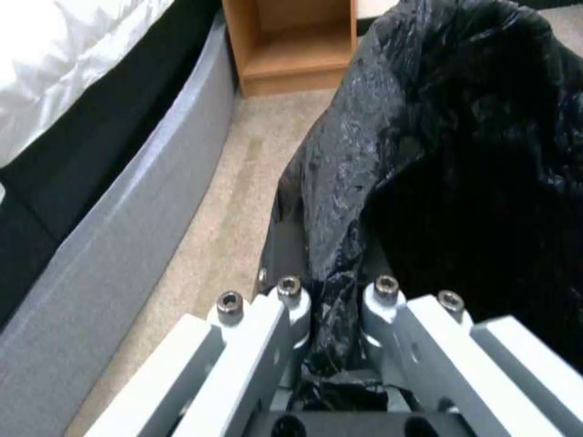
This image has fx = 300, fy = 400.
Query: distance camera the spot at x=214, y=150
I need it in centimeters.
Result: roughly 83.8 centimeters
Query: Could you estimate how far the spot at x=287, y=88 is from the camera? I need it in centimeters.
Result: roughly 102.3 centimeters
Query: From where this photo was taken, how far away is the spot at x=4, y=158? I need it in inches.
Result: roughly 15.0 inches
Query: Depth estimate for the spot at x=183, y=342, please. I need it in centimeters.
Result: roughly 7.7 centimeters
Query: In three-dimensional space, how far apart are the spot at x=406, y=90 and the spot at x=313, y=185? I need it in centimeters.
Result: roughly 5.4 centimeters
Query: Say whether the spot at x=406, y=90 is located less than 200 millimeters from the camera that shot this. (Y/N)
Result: Y
